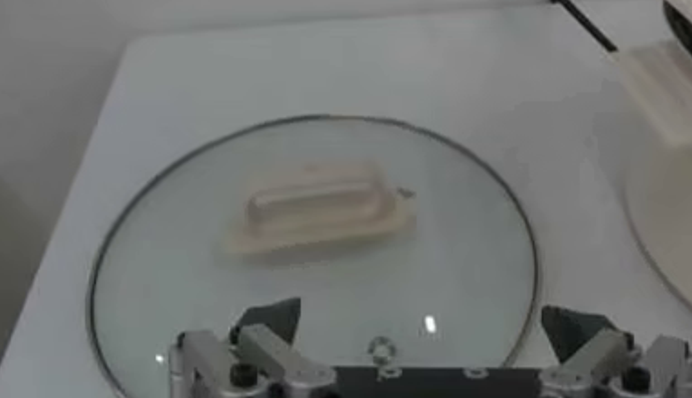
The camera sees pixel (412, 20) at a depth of 59.9cm.
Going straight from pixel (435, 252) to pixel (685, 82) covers 17.2cm.
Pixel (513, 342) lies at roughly 32.3cm from the camera.
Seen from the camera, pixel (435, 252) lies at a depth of 37.3cm.
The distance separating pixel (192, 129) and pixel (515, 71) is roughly 28.4cm.
